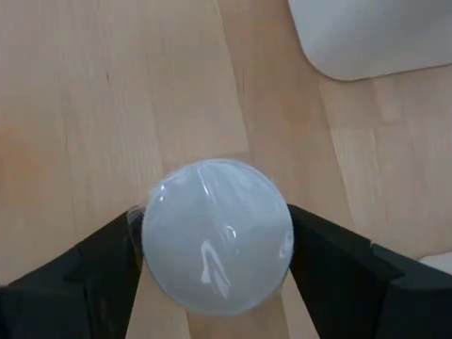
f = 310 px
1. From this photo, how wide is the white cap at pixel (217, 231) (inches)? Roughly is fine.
2 in
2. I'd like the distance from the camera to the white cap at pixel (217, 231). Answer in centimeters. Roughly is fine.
9 cm
